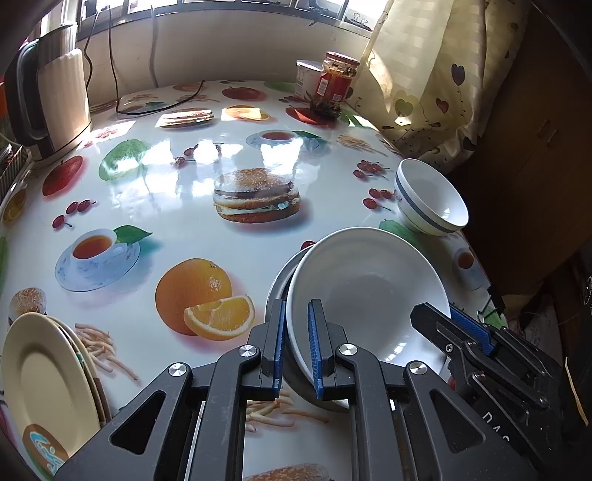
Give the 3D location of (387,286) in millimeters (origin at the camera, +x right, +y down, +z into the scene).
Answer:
(66, 27, 152)

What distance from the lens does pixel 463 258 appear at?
0.883 feet

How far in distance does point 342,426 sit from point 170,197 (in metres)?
0.265

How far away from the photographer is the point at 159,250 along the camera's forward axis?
0.577ft

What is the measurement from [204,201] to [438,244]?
0.297 metres

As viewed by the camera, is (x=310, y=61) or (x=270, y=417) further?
(x=310, y=61)

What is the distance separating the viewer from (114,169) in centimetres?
21.0

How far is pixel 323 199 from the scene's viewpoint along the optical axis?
0.255 metres

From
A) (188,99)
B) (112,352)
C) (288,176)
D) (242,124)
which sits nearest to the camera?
(112,352)

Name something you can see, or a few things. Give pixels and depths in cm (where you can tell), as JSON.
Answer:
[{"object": "metal dish", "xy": [275, 292]}, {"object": "red-labelled jar", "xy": [335, 85], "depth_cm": 32.8}, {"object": "electric kettle", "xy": [48, 99]}, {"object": "blue-grey band", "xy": [414, 205]}, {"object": "white deep plate", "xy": [370, 292], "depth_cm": 15.1}]

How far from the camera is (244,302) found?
0.173m

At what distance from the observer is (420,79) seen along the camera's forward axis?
1.227 feet

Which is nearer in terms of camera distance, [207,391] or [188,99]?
[207,391]

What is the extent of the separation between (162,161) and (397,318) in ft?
0.976

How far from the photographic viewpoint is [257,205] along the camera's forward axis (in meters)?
0.228

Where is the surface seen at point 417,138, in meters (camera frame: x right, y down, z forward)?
(0.340, -0.304, 0.511)

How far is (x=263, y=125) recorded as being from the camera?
0.322 meters

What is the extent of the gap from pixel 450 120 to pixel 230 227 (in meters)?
0.695
